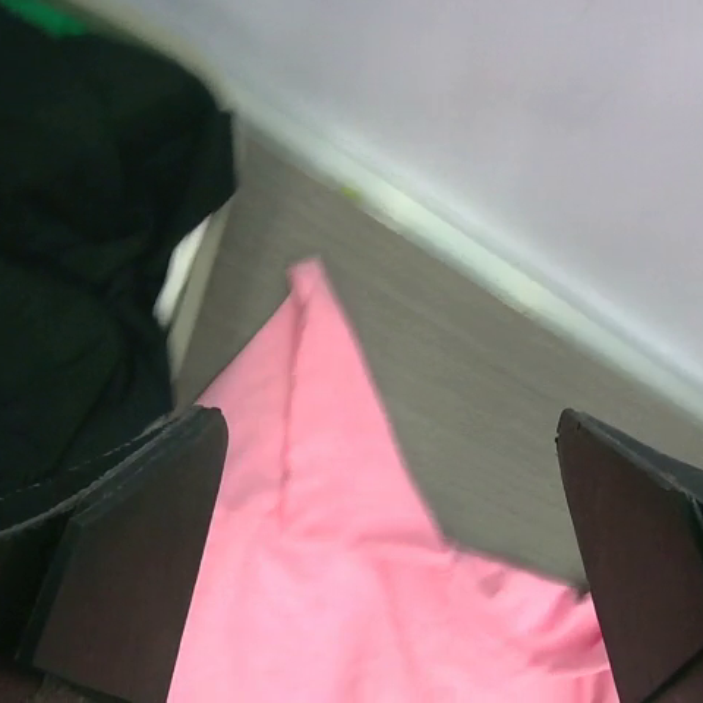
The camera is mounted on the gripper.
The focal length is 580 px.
1. what sideways move puts the gripper in line with the pink cloth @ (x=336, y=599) in centimetres?
Left by 3.9 cm
2. What is the distance between the camera and the pink cloth in centimetres?
35.6 cm
